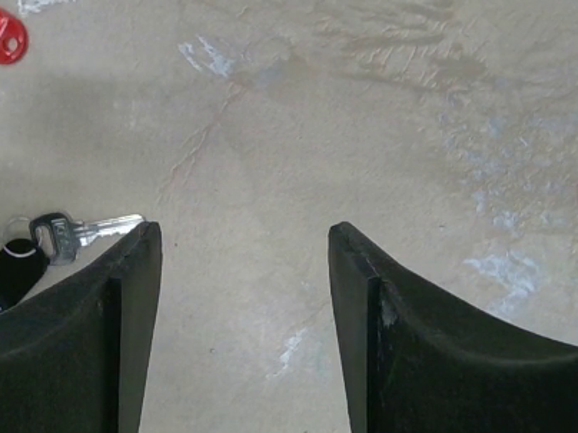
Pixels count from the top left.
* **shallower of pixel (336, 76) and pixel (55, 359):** Pixel (55, 359).
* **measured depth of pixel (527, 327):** 0.258 m.
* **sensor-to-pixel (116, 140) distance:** 0.242 m.
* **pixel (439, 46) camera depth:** 0.235 m.
